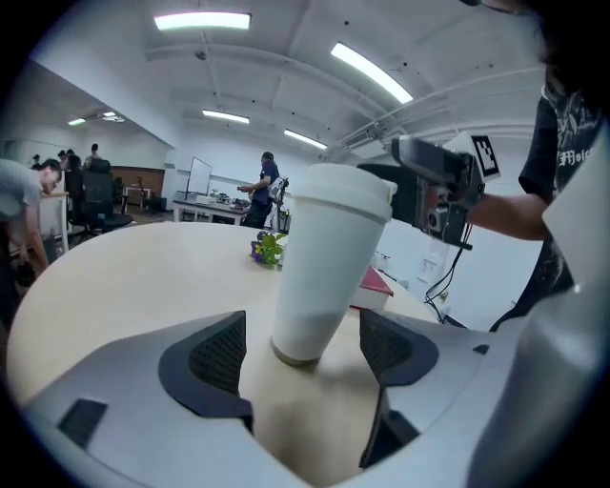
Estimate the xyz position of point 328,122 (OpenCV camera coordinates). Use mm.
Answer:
(634, -3348, 3302)

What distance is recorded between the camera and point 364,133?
276.4cm

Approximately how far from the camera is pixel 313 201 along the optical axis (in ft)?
0.320

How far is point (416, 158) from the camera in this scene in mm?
99

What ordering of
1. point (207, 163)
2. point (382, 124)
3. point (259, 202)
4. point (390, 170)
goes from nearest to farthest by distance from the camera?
point (390, 170), point (259, 202), point (382, 124), point (207, 163)

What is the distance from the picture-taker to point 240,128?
384.8 cm

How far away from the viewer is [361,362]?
0.495 feet

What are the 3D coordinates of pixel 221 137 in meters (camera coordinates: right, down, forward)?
(-2.815, -3.527, 3.801)

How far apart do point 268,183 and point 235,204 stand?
555mm

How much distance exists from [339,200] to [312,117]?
182.94 inches

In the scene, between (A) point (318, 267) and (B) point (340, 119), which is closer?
(A) point (318, 267)

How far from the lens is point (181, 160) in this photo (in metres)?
3.526

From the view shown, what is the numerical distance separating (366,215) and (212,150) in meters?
5.781

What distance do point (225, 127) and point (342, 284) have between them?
19.496 ft

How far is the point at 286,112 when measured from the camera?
10.344ft

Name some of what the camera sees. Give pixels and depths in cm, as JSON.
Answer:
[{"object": "cup", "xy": [323, 257], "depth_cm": 10.3}]

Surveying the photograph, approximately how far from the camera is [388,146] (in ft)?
9.723

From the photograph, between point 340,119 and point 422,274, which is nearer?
point 422,274
